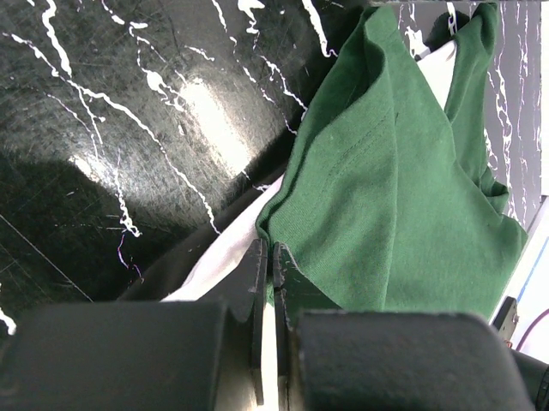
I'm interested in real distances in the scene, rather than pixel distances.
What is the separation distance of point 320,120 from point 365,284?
0.096 m

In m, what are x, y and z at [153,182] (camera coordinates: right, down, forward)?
(-0.049, -0.010, 0.132)

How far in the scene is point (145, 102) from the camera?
12.6 cm

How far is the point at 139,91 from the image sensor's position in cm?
12.3

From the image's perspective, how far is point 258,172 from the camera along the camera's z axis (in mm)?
164

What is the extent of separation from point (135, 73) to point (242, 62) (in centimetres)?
4.8

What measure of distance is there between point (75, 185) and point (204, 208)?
0.051 metres

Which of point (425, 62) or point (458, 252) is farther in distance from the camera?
point (458, 252)

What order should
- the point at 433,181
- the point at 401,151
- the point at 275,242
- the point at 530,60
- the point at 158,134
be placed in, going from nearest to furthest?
1. the point at 158,134
2. the point at 275,242
3. the point at 401,151
4. the point at 433,181
5. the point at 530,60

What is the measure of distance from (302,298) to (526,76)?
0.444 metres

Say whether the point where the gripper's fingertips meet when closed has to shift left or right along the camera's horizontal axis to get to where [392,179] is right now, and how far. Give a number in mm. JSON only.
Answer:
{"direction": "right", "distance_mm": 67}

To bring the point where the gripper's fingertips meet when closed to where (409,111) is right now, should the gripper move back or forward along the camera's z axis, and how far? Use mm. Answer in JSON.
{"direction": "forward", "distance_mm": 68}

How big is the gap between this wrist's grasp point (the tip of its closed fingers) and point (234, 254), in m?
0.017

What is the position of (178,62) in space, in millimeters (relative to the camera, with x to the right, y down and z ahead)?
(-38, -57, 131)

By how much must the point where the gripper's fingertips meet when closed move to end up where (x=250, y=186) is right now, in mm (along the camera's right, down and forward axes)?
(-10, -30, 14)

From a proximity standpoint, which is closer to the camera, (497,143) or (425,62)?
(425,62)

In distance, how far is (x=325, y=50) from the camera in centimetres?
17.9

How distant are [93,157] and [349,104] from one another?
5.04 inches

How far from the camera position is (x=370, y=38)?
0.183 m

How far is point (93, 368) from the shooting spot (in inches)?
1.15

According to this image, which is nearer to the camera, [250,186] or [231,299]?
[231,299]

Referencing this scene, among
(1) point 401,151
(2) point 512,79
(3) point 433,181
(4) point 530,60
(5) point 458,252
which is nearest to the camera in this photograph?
(1) point 401,151

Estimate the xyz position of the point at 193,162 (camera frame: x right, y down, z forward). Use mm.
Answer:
(-35, -20, 142)

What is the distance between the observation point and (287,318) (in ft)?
0.264

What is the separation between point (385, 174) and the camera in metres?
0.186

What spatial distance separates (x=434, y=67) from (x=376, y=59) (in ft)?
0.269

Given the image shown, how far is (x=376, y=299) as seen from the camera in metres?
0.196
